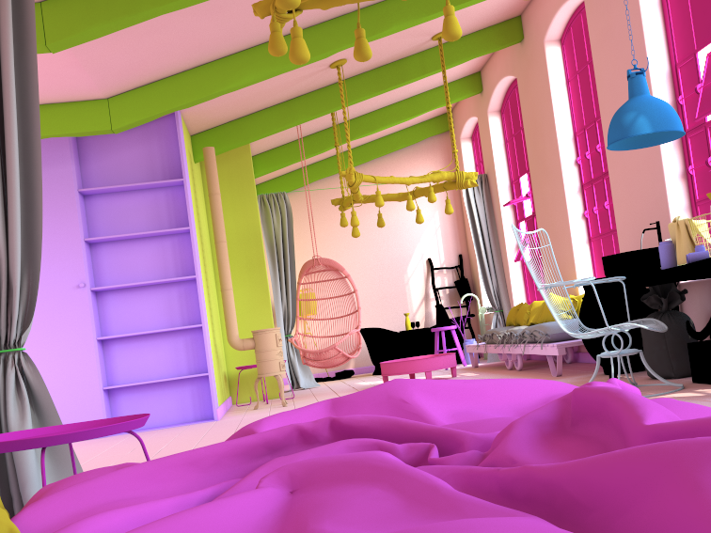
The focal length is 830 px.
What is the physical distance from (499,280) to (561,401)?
1060 centimetres

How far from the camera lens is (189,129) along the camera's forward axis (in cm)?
918

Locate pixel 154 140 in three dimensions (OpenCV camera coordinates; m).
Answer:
(-1.97, -1.23, 8.40)

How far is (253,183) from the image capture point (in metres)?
10.4

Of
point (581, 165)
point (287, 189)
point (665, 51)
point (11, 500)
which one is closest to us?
point (11, 500)

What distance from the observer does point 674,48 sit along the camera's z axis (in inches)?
269

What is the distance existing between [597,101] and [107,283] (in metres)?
5.23

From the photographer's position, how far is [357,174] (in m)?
8.80

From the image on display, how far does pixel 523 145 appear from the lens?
36.2 feet

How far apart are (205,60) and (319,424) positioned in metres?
6.25

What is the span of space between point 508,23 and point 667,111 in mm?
4745

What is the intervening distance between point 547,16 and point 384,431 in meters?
8.28

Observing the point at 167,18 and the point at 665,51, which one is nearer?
the point at 167,18

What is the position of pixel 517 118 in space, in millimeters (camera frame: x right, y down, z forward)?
(2176, -1976, 11182)

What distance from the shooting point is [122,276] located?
825 cm

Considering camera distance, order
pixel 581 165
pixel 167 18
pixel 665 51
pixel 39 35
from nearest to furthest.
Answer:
pixel 39 35
pixel 167 18
pixel 665 51
pixel 581 165

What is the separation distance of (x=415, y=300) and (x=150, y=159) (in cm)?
635

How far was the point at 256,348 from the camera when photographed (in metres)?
8.79

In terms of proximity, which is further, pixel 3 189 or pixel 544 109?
pixel 544 109

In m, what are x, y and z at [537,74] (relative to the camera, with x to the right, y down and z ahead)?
(2.09, -2.20, 9.58)

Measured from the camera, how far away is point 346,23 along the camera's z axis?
7624 mm

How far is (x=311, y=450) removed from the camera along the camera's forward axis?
150cm

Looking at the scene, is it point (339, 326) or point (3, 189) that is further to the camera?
point (339, 326)
